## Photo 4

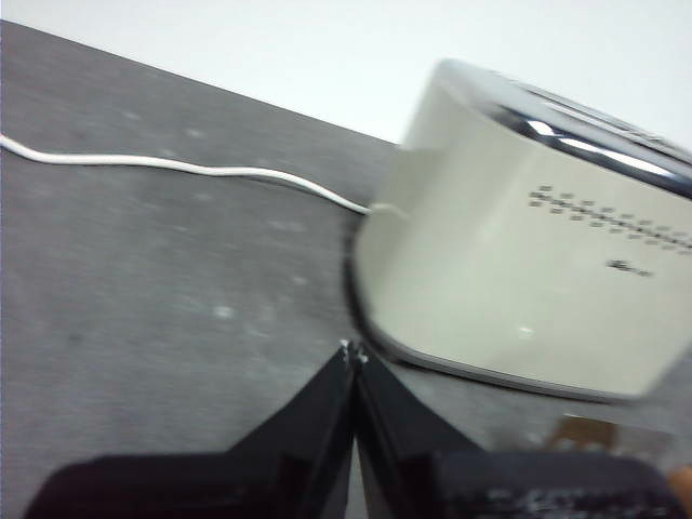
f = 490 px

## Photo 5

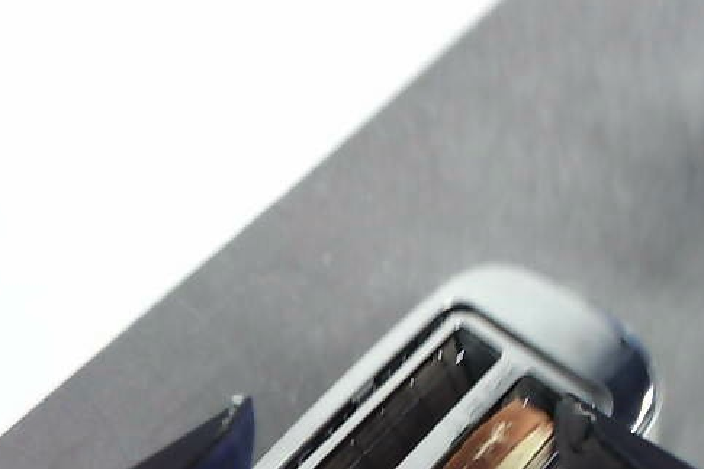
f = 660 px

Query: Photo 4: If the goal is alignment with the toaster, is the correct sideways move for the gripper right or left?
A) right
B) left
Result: A
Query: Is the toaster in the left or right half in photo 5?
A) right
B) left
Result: A
